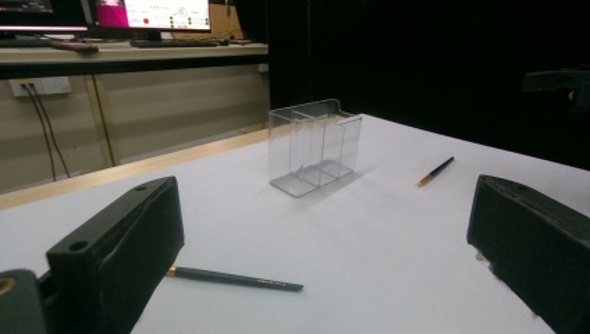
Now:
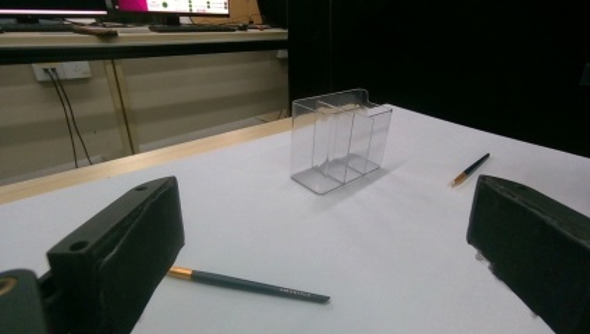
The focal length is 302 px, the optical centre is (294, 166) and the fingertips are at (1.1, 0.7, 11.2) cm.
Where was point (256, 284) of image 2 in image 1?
[234, 277]
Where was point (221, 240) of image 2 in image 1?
[203, 240]
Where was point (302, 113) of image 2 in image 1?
[280, 123]
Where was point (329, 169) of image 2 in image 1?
[304, 174]
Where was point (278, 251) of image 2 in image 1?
[257, 248]
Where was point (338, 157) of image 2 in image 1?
[313, 164]
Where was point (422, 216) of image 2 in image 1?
[391, 214]
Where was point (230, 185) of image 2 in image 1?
[211, 191]
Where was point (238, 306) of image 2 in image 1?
[219, 297]
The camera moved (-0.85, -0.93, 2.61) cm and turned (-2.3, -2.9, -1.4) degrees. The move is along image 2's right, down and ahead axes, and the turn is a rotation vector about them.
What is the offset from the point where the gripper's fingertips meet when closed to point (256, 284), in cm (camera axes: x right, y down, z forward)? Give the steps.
In image 1: (234, 277)
Lens distortion: small
With the camera's turn undone = (234, 277) rotated by (2.3, 2.9, 1.4) degrees = (248, 261)
Disparity in y = 261 − 284 = -23 px
Pixels from centre = 261 − 166 = 95 px
Depth = (focal length × move down − pixels from centre × move ahead) / disparity = (302 × (-0.93) − 95 × 2.61) / (-23) = (-280.86 − 247.95) / (-23) = -528.81 / (-23) = 23.0 cm
Right of the camera = (x − centre x) × depth / focal length = (256 − 294) × 23.0 / 302 = -2.9 cm
Down from the camera = (y − centre y) × depth / focal length = (284 − 166) × 23.0 / 302 = 9.0 cm
Offset = (right, down, depth) − fingertips = (-2.9, 9.0, 23.0) − (1.1, 0.7, 11.2) = (-4.0, 8.3, 11.8) cm
Between the fingers? no
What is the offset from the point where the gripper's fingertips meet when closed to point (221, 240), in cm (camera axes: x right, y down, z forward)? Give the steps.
In image 1: (203, 240)
Lens distortion: small
With the camera's turn undone = (203, 240) rotated by (2.3, 2.9, 1.4) degrees = (219, 224)
Disparity in y = 224 − 240 = -16 px
Pixels from centre = 224 − 166 = 58 px
Depth = (focal length × move down − pixels from centre × move ahead) / disparity = (302 × (-0.93) − 58 × 2.61) / (-16) = (-280.86 − 151.38) / (-16) = -432.24 / (-16) = 27.0 cm
Right of the camera = (x − centre x) × depth / focal length = (221 − 294) × 27.0 / 302 = -6.5 cm
Down from the camera = (y − centre y) × depth / focal length = (240 − 166) × 27.0 / 302 = 6.6 cm
Offset = (right, down, depth) − fingertips = (-6.5, 6.6, 27.0) − (1.1, 0.7, 11.2) = (-7.6, 5.9, 15.8) cm
Between the fingers? no
